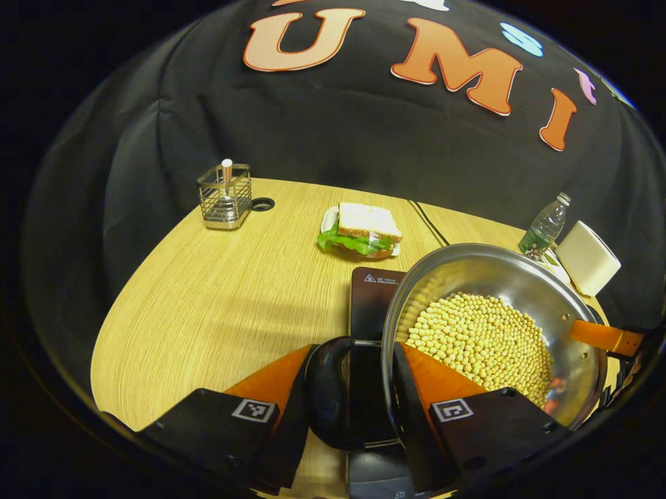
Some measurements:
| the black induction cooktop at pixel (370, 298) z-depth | 23.2 cm |
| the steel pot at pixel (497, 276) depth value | 21.1 cm |
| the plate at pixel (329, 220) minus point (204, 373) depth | 22.3 cm |
